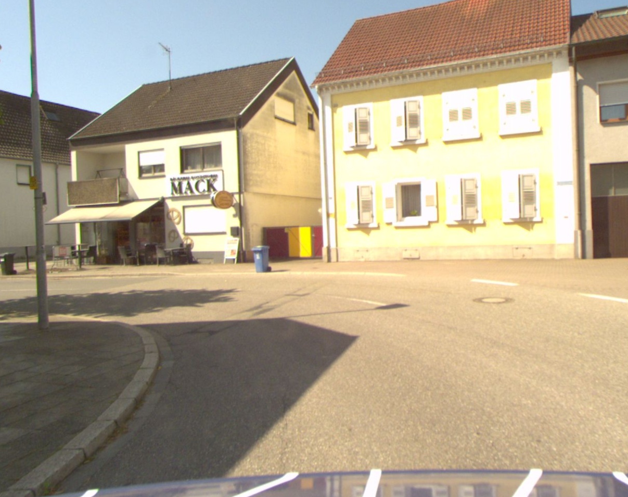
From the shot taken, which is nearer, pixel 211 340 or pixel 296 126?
pixel 211 340

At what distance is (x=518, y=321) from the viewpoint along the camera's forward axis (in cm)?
721

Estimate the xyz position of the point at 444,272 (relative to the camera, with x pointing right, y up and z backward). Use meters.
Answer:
(4.12, -0.74, -14.21)

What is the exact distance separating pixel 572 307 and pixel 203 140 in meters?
18.1

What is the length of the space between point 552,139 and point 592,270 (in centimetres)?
499

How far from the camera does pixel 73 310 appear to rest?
477 inches

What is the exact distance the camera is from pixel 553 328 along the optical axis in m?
6.67

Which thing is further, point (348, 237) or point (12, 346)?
point (348, 237)

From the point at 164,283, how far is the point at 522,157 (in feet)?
43.1

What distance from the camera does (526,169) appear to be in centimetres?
1558

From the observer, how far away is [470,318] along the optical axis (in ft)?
25.3

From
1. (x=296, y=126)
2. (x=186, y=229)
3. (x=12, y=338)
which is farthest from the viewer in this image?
(x=296, y=126)

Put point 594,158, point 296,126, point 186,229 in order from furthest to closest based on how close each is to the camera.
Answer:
point 296,126, point 186,229, point 594,158

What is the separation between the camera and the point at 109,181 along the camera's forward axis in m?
24.5

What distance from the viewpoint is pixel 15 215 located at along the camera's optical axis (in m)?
34.6

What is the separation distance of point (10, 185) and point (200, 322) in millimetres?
30980

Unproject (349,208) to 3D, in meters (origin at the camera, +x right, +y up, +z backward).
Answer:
(1.57, 1.64, -19.09)

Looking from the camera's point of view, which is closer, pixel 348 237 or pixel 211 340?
pixel 211 340

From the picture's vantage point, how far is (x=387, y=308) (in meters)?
9.26

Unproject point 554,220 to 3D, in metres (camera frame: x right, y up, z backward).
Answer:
(8.31, 0.95, -15.21)

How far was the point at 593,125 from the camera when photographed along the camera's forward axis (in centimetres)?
1430

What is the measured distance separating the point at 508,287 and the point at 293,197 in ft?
51.6

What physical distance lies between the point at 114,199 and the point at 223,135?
6.74m
